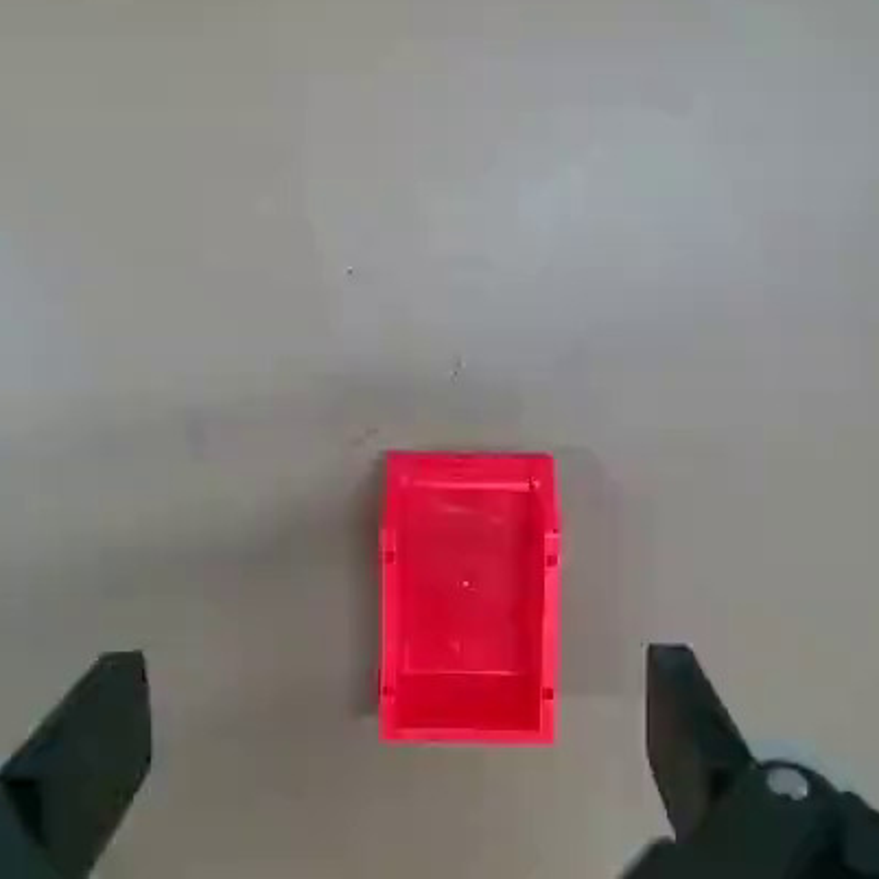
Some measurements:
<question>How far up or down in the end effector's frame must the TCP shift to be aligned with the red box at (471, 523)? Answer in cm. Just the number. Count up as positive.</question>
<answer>-10.8</answer>
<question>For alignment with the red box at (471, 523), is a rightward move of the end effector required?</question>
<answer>Yep.</answer>
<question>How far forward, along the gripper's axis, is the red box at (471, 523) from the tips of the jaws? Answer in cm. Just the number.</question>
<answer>41.8</answer>
